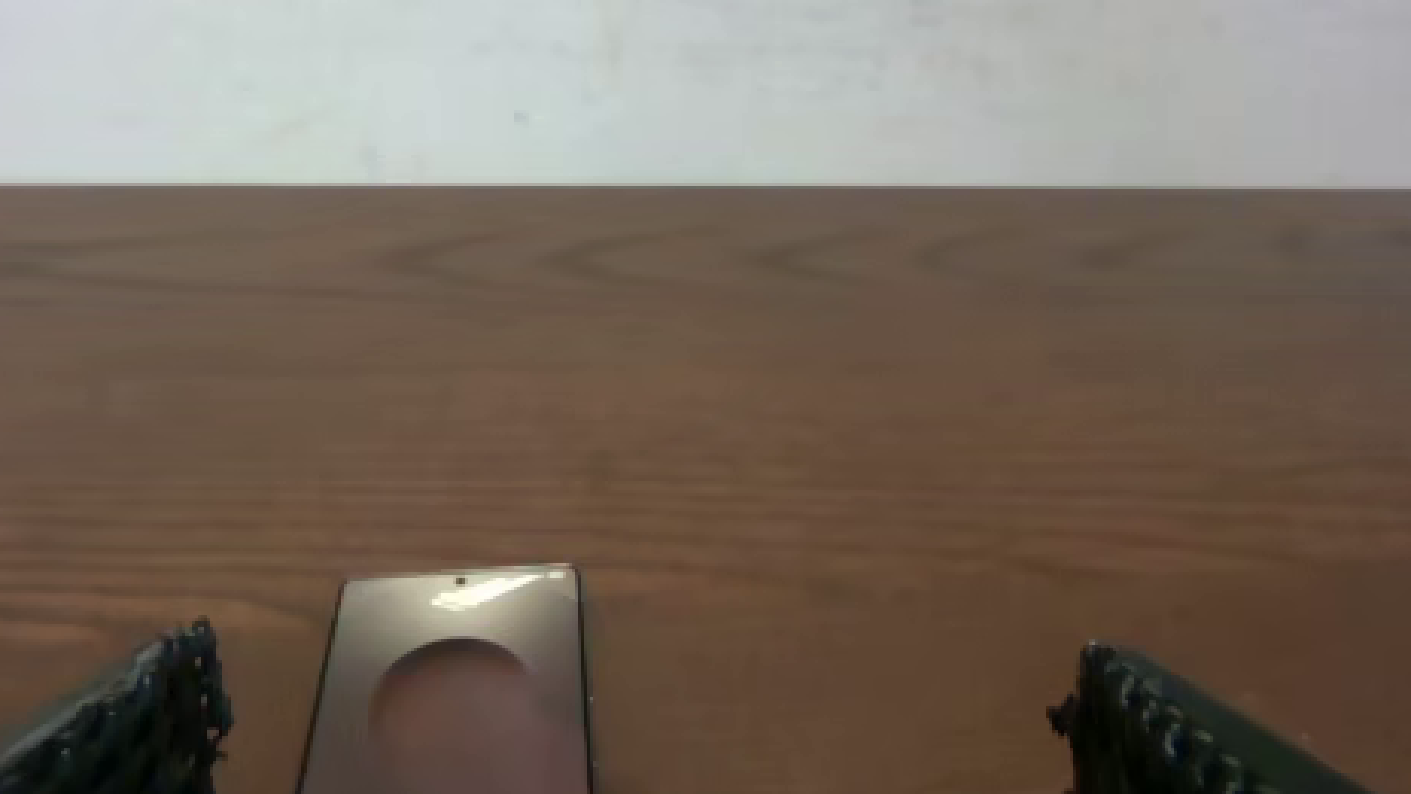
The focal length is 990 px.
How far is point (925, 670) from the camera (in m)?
0.313
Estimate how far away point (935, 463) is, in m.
0.405
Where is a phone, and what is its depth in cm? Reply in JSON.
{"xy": [448, 762], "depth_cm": 27.3}
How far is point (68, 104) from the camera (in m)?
0.556
